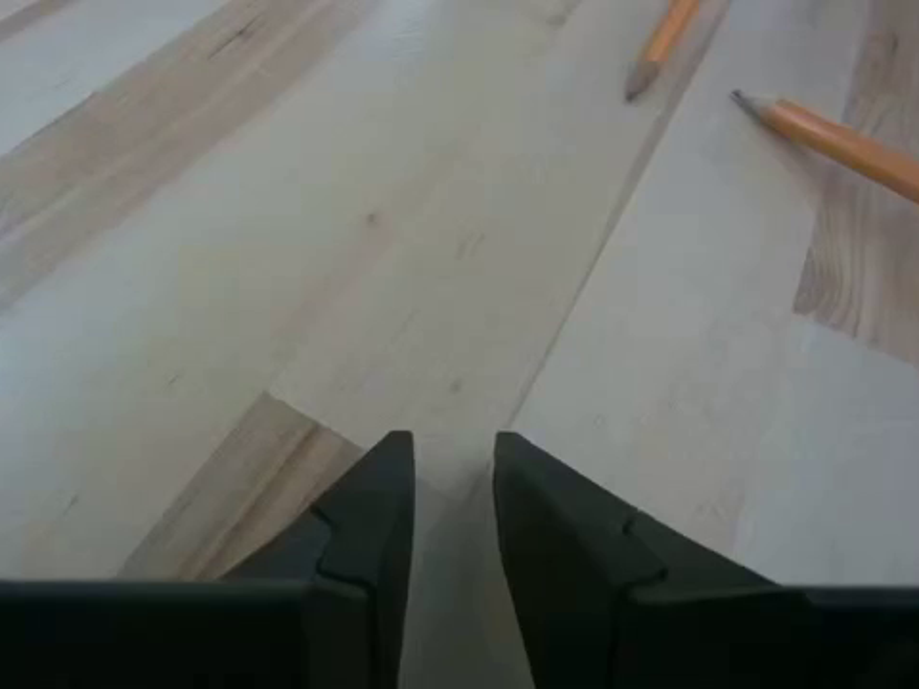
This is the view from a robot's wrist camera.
Starting from the current fingertip position, how should the arm move in the gripper frame to reach the orange wooden pencil at pixel (893, 169)?
A) left 0.110 m; down 0.044 m; forward 0.059 m
B) right 0.110 m; down 0.044 m; forward 0.059 m
C) right 0.110 m; up 0.044 m; forward 0.059 m
D) left 0.110 m; up 0.044 m; forward 0.059 m
C) right 0.110 m; up 0.044 m; forward 0.059 m
